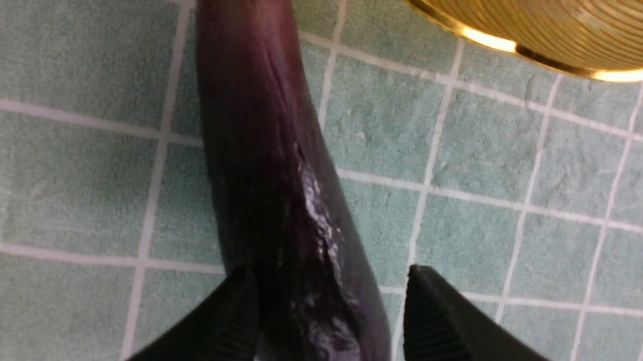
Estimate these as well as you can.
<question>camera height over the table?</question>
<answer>143mm</answer>
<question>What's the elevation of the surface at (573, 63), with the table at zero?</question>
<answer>34mm</answer>
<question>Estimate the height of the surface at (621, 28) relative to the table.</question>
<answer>22mm</answer>
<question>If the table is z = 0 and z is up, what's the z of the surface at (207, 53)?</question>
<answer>23mm</answer>
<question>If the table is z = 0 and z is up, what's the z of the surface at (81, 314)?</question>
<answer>0mm</answer>
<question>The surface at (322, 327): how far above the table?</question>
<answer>44mm</answer>
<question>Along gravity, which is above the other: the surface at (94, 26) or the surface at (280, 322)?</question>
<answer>the surface at (280, 322)</answer>
